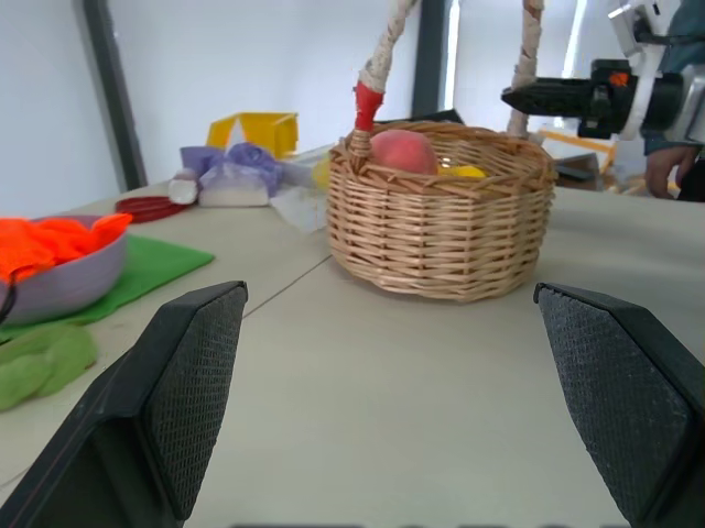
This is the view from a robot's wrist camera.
Input: What's the depth of the point at x=12, y=273 in this frame? Answer in a sentence.
Output: The depth of the point at x=12, y=273 is 270 mm.
Input: how far away is the point at x=209, y=305 from the camera in this shot
Answer in a sentence.
Output: As far as I can tell, the point at x=209, y=305 is 81 mm from the camera.
Input: How far are the point at x=99, y=282 and the point at x=503, y=149 from each other? Answer in a sentence.
Output: Measured point to point, the point at x=99, y=282 and the point at x=503, y=149 are 374 mm apart.
Input: How far would I have to move to get from the point at x=638, y=98 to the point at x=12, y=273 in a straight line? Reply in plain English.
Output: Straight-line distance, the point at x=638, y=98 to the point at x=12, y=273: 472 mm.
Input: Of the point at x=602, y=444 and the point at x=99, y=282, which is a longer way from the camera? Answer in a sentence.
Output: From the camera's viewpoint, the farther of the point at x=602, y=444 and the point at x=99, y=282 is the point at x=99, y=282.
Input: closer to camera: the point at x=638, y=98 or the point at x=503, y=149? Answer in a sentence.
Output: Checking the point at x=638, y=98 against the point at x=503, y=149, the one with less depth is the point at x=638, y=98.
Input: Work out how far the point at x=35, y=244 is from the camera's viewpoint. Answer in a sentence.
Output: The z-distance from the camera to the point at x=35, y=244 is 304 mm.
